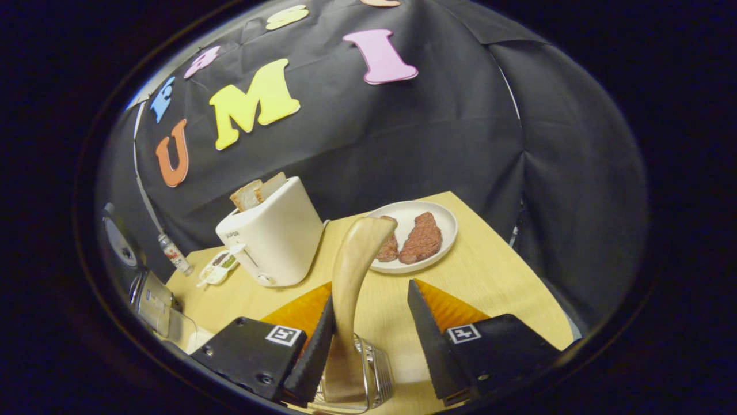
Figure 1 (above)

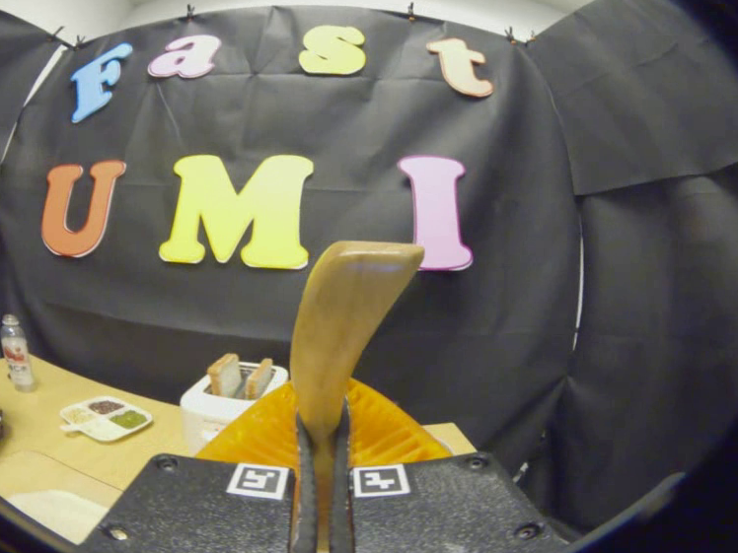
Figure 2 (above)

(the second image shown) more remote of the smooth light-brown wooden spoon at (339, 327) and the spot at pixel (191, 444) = spot at pixel (191, 444)
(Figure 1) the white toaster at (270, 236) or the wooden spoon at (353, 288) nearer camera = wooden spoon
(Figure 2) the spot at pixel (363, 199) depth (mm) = 730
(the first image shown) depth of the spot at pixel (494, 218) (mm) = 687
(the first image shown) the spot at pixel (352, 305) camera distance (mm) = 108
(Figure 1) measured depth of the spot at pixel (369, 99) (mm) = 464
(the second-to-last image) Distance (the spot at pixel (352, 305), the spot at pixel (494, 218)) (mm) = 807
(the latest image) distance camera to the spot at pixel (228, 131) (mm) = 680
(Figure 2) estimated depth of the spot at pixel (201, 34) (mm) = 637
